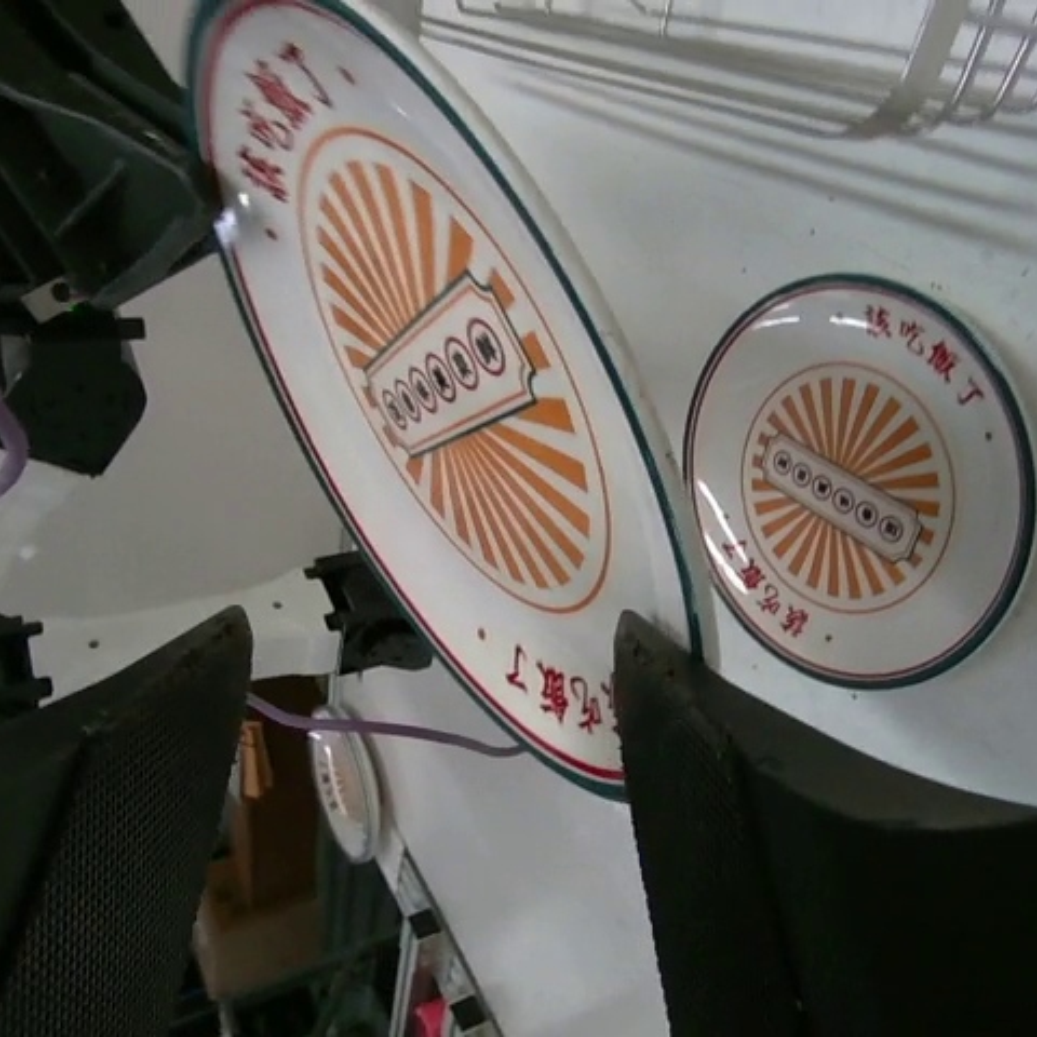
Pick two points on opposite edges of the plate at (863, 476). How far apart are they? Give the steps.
Actual size ≈ 17.5 cm
Opposite edges: (811, 281), (916, 680)
Size in pixels = √((916 − 811)² + (680 − 281)²) = 413 px
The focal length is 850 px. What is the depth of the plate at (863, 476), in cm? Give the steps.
Distance = focal length × actual size ÷ size in pixels = 850 × 17.5 ÷ 413 = 36.0 cm
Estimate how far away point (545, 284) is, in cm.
12.8
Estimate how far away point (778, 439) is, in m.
0.401
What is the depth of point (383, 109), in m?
0.142
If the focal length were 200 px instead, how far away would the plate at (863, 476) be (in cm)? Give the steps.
Distance = focal length × actual size ÷ size in pixels = 200 × 17.5 ÷ 413 = 8.5 cm
